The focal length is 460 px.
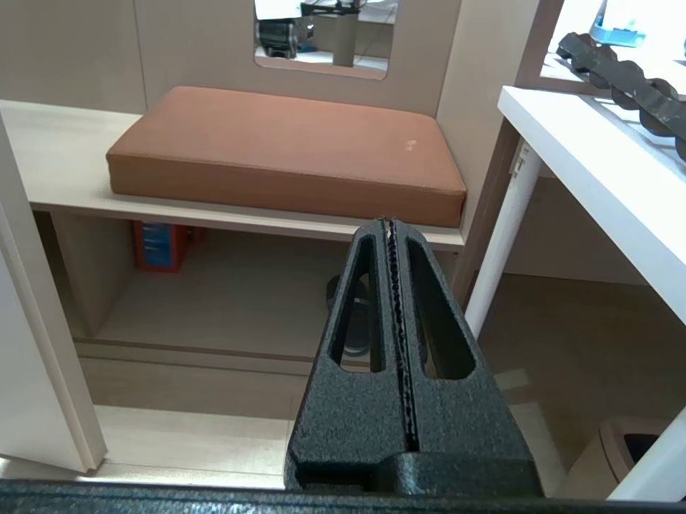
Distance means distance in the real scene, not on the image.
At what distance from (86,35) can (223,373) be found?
34.80 inches

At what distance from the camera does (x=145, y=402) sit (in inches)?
39.30

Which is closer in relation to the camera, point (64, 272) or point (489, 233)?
point (489, 233)

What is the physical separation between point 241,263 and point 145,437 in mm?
513

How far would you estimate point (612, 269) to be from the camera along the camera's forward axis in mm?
1530

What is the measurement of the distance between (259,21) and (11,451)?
106.5 cm

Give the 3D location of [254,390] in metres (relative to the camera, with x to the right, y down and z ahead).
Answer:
(-0.204, 0.308, 1.053)

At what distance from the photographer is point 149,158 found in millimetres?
835

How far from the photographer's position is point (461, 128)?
0.964 metres

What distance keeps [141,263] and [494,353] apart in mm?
989

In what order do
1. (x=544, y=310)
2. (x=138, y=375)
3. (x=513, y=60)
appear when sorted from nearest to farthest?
(x=513, y=60), (x=138, y=375), (x=544, y=310)

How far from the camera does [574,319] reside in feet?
4.528

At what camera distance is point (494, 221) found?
2.737 ft

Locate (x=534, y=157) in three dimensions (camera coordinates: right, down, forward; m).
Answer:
(0.285, -0.148, 0.681)

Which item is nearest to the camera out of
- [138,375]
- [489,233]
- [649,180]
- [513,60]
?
[649,180]

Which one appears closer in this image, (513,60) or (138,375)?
(513,60)

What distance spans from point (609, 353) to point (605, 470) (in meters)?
0.651

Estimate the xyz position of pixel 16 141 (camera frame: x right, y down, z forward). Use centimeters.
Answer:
(-72.7, -25.7, 100.8)

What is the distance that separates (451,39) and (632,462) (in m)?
0.962

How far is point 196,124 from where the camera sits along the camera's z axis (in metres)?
0.967

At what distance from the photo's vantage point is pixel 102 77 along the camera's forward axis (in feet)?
3.830

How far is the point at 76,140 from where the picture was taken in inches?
40.99

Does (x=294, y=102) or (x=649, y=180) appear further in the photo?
(x=294, y=102)
